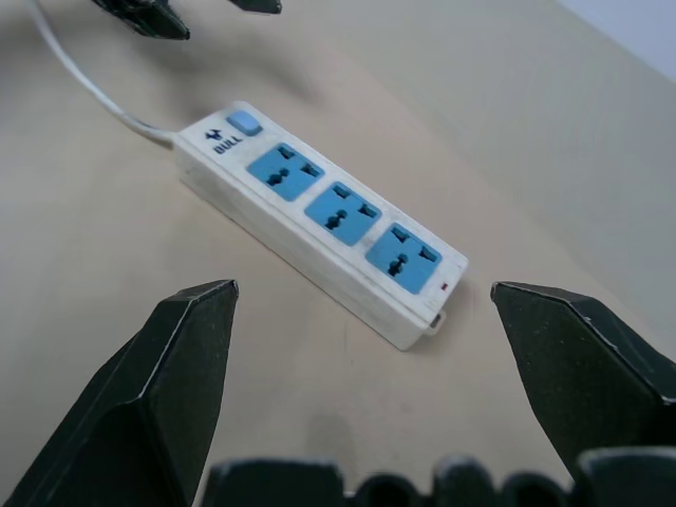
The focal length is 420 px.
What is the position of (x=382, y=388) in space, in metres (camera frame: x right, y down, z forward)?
(0.026, 0.070, 0.214)

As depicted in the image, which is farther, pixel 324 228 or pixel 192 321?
pixel 324 228

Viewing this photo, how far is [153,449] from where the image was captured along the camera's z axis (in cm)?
6.1

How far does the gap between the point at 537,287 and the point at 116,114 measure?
0.27 meters

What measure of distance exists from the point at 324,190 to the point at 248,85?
13.8 cm

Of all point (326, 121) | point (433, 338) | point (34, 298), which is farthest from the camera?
point (326, 121)

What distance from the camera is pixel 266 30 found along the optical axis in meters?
0.37

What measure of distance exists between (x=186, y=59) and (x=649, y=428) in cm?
34.4

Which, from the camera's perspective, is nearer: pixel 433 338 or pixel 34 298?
pixel 34 298

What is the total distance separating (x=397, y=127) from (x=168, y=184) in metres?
0.19

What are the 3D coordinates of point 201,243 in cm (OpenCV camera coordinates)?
(-7.3, -0.5, 23.1)

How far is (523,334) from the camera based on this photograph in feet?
0.30

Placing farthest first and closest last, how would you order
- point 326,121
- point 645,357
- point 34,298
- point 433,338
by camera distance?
point 326,121 → point 433,338 → point 34,298 → point 645,357

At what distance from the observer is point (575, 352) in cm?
7.3

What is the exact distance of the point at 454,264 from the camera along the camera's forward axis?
230mm

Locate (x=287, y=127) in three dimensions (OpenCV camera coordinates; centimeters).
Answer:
(-3.3, -9.1, 30.3)

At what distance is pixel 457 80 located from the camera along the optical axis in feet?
1.34

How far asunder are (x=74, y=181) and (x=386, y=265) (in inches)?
6.98

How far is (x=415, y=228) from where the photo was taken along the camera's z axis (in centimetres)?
23.7

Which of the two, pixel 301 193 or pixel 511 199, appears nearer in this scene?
pixel 301 193

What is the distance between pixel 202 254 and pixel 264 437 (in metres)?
0.10

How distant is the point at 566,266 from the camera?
0.994 ft

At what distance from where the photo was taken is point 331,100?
33.4cm
